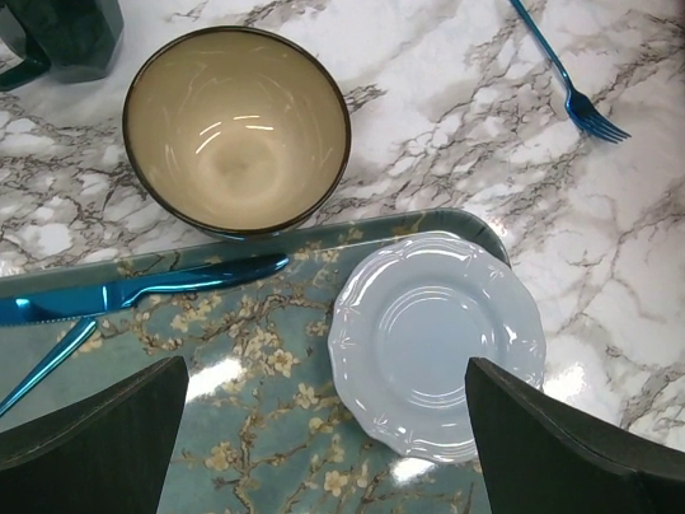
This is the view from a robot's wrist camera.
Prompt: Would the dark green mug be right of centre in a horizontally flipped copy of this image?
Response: Yes

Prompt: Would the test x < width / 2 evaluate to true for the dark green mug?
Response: Yes

